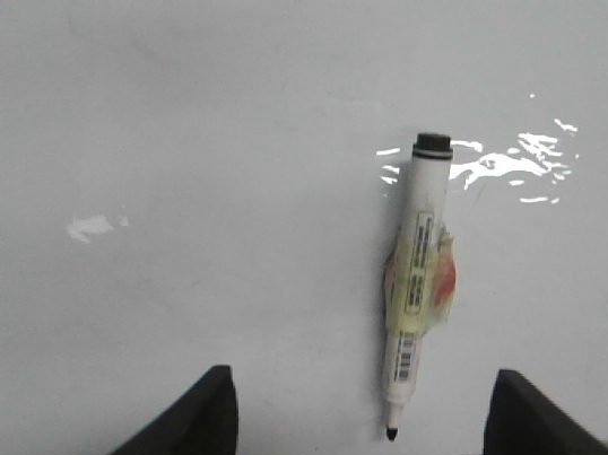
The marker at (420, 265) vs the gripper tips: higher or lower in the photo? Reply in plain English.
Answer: The marker at (420, 265) is higher in the photo.
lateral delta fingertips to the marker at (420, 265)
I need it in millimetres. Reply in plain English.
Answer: The horizontal offset in the image from the tool tip to the marker at (420, 265) is 25 millimetres right.
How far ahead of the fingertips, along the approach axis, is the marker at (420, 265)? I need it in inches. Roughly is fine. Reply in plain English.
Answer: The fingertips would draw even with the marker at (420, 265) after a forward move of 4 inches.
